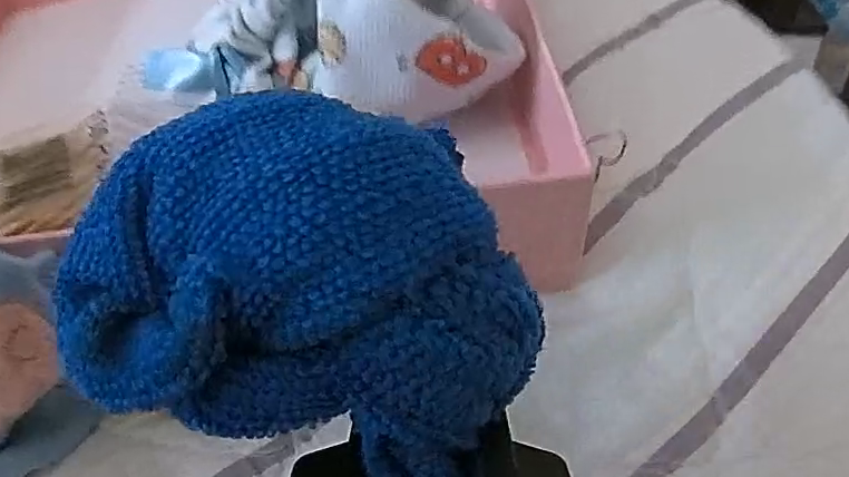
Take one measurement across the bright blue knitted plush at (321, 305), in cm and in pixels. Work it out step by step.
Physical span ≈ 6.0 cm
Edge pixels: (121, 157), (486, 428)
Span in pixels = √((486 - 121)² + (428 - 157)²) = 455 px
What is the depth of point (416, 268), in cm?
8.0
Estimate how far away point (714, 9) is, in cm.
31.7
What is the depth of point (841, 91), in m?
1.337
